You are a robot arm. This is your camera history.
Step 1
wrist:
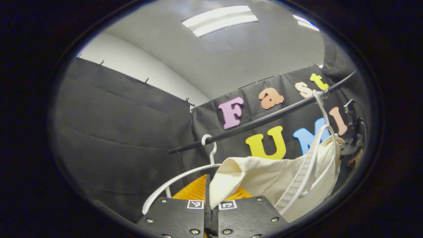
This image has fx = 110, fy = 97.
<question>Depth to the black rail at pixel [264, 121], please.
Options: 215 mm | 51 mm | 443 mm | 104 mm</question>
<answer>215 mm</answer>
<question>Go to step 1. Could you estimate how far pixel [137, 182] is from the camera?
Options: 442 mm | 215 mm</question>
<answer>442 mm</answer>
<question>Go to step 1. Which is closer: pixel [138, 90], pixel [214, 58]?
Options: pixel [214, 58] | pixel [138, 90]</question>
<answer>pixel [138, 90]</answer>
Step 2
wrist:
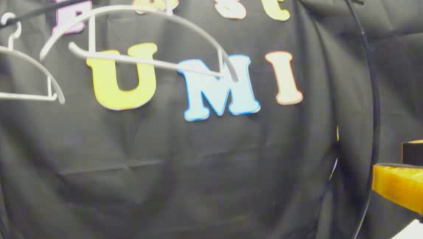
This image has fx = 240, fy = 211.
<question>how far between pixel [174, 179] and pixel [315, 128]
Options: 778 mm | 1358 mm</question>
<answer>778 mm</answer>
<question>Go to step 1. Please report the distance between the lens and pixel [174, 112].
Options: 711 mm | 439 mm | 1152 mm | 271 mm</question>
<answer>1152 mm</answer>
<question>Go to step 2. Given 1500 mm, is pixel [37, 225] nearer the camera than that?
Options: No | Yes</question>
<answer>Yes</answer>
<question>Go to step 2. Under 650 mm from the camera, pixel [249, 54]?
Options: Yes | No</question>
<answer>No</answer>
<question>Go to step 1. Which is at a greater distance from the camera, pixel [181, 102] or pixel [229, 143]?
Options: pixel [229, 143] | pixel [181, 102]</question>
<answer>pixel [181, 102]</answer>
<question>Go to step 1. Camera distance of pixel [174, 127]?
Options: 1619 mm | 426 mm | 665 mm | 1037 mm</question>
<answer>1037 mm</answer>
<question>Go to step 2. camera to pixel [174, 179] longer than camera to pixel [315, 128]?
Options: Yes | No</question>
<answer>No</answer>
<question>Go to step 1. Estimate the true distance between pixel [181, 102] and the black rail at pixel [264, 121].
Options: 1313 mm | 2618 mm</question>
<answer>1313 mm</answer>
